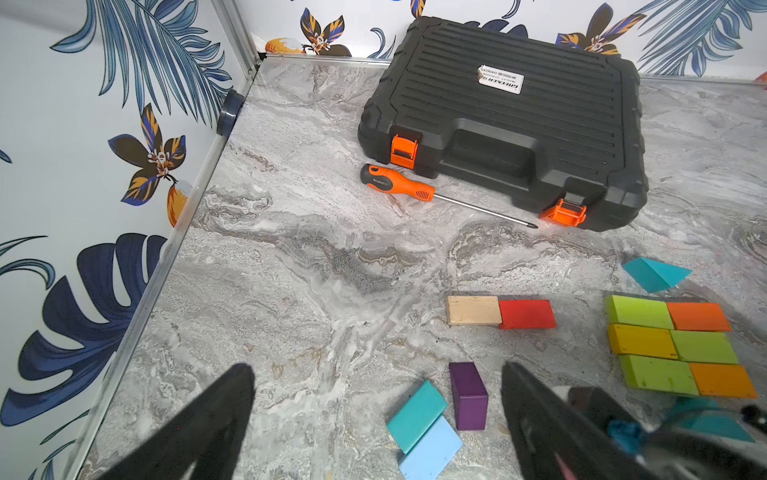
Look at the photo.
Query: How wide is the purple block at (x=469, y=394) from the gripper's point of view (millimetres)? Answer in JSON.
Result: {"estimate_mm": 34}
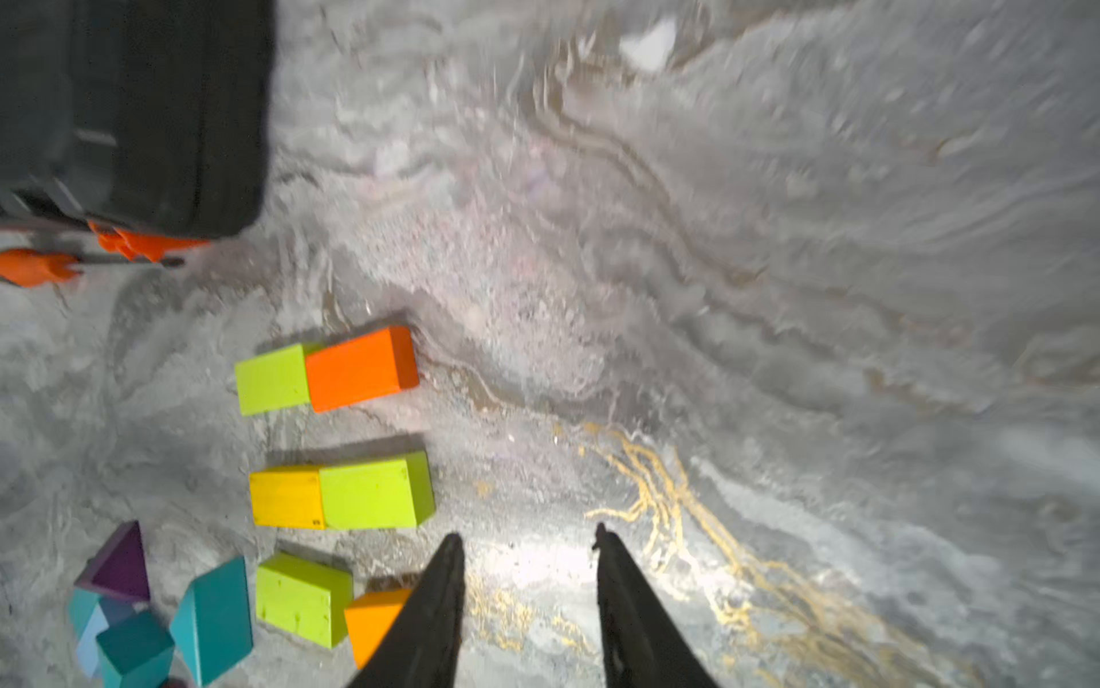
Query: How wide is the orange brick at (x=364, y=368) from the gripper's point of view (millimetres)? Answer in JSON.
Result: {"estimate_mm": 28}
